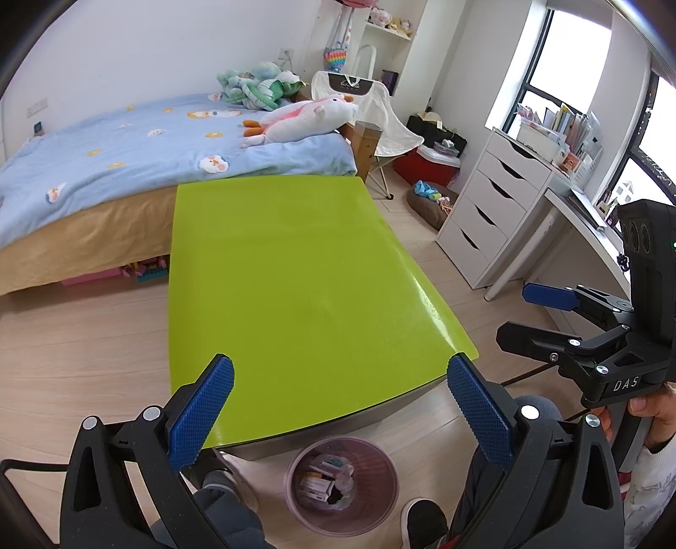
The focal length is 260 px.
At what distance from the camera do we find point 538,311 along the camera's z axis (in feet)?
3.86

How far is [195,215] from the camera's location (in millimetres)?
459

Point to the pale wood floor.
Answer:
[85,338]

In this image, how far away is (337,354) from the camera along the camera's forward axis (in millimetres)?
344

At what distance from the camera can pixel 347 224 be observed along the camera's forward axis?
21.49 inches

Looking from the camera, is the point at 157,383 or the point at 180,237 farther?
the point at 157,383

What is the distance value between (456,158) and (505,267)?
3.162ft

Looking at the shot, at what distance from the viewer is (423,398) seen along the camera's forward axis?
28.63 inches

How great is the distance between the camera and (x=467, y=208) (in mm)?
1075

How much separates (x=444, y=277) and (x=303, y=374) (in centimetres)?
98.4

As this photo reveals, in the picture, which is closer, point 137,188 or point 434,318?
point 434,318

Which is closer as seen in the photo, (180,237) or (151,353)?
(180,237)

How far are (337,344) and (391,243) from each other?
11.04 inches

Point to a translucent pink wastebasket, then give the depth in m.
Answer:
(341, 486), 0.473 m

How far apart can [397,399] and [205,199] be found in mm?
542

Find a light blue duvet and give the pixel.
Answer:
(127,156)

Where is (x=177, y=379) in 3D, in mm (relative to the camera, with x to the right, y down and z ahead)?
(-212, 120, 272)

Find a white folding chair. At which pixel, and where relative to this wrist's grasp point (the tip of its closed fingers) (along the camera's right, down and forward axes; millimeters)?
(372, 110), offset (194, -1130, 1213)

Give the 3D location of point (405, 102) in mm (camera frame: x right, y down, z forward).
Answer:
(461, -1323, 1494)

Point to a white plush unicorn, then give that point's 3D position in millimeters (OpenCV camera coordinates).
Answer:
[309,120], at (-95, -488, 653)

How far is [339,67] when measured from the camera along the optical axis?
43.73 inches

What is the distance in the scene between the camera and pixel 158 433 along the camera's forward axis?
5.7 cm
